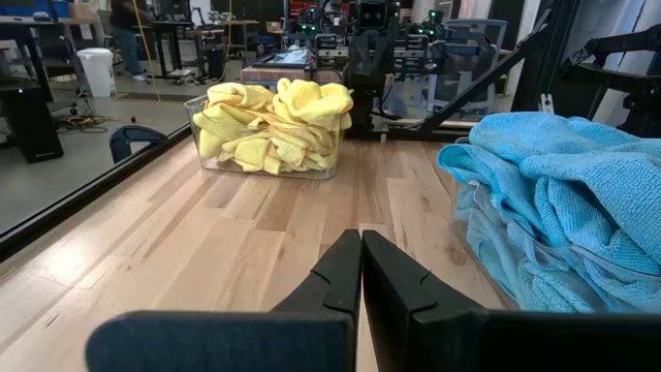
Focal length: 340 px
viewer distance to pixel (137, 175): 53.3 cm
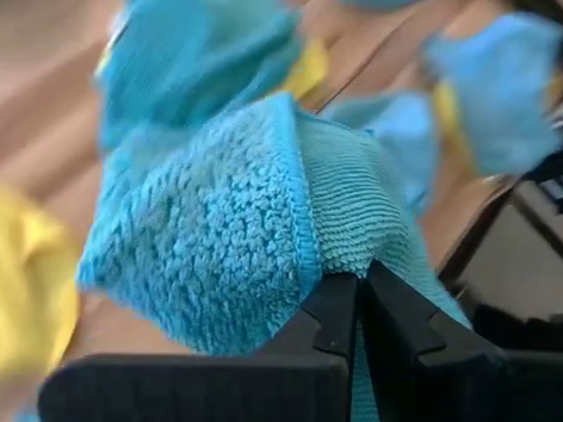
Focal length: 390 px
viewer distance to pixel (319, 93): 42.4 cm
